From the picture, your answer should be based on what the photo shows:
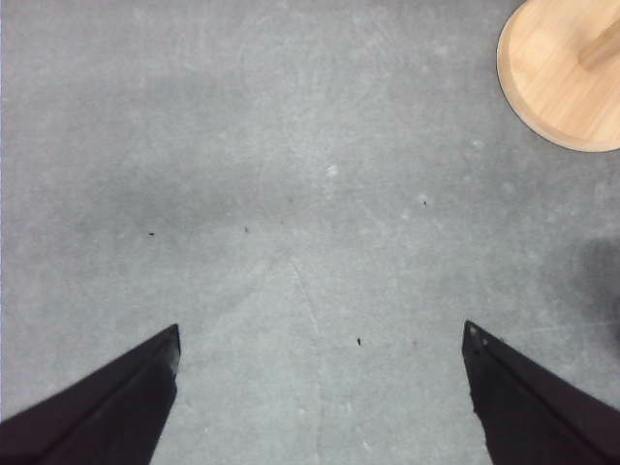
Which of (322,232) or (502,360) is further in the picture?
(322,232)

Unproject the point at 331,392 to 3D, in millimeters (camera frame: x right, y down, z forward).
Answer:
(7, 122, 333)

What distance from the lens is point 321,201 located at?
0.359 m

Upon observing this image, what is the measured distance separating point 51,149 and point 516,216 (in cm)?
38.1

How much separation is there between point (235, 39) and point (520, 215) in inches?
11.14

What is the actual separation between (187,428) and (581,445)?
0.303m

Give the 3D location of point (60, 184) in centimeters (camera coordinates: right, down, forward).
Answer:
(-20.6, -3.7, 34.8)

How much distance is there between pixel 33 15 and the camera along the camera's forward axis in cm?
37.1

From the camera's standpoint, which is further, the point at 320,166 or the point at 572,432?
the point at 320,166

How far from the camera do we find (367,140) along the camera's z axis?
1.215 ft

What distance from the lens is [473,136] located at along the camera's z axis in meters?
0.377

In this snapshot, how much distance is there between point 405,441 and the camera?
1.081 feet

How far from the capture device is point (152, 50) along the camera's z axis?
0.372 metres

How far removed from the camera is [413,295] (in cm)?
35.0

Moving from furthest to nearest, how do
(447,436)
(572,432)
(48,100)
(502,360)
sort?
1. (48,100)
2. (447,436)
3. (502,360)
4. (572,432)

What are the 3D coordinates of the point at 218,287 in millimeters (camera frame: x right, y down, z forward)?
(-81, 43, 342)

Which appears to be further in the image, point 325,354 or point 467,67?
point 467,67

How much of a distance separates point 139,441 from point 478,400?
0.276 feet

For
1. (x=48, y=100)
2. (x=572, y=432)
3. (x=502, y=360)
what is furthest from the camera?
(x=48, y=100)

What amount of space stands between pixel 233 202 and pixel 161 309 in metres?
0.099

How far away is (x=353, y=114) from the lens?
37.4cm

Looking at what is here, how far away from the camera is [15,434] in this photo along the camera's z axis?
2.94 inches

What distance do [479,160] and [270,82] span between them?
188mm
